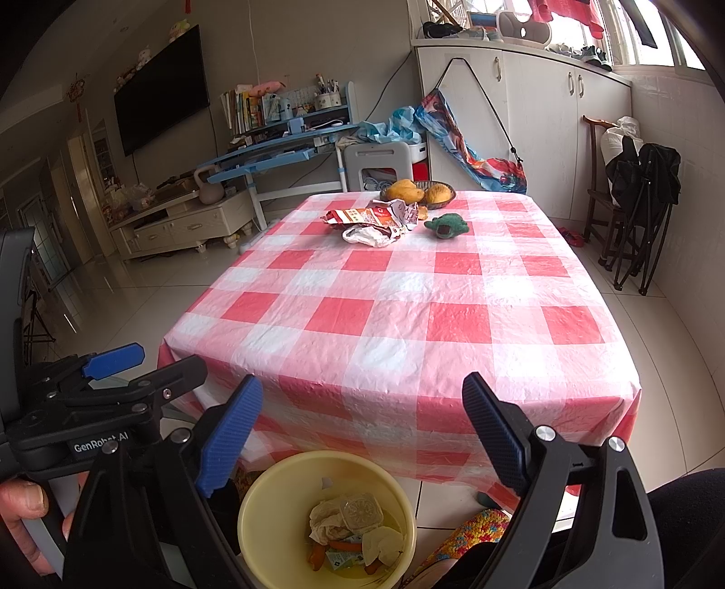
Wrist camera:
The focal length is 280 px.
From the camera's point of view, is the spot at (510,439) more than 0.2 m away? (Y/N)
N

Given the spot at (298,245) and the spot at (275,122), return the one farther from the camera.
Of the spot at (298,245) and the spot at (275,122), the one farther from the camera is the spot at (275,122).

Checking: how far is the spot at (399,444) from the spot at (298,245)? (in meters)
A straight line from the spot at (399,444) to the spot at (298,245) would be 0.317 m long.

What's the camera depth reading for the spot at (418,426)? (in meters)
The camera's distance to the spot at (418,426) comes out to 0.202 m.

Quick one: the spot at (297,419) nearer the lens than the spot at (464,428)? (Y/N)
N

